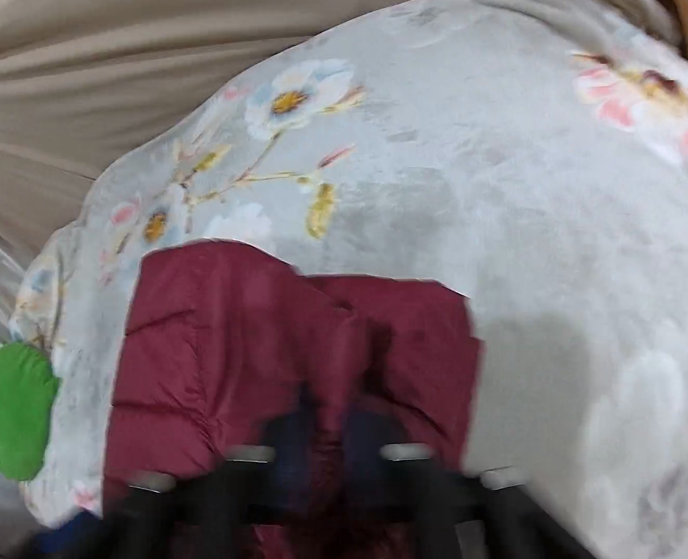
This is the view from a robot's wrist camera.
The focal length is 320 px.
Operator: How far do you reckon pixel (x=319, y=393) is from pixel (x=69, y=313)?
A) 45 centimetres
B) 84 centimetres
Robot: B) 84 centimetres
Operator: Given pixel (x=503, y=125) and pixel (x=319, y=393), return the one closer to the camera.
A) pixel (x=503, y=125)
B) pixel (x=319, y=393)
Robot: B) pixel (x=319, y=393)
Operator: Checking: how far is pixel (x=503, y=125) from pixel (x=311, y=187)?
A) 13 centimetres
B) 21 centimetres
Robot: B) 21 centimetres
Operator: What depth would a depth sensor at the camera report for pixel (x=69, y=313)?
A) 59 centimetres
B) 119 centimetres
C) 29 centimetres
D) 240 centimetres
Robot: A) 59 centimetres
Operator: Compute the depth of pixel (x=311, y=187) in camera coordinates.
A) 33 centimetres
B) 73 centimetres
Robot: A) 33 centimetres
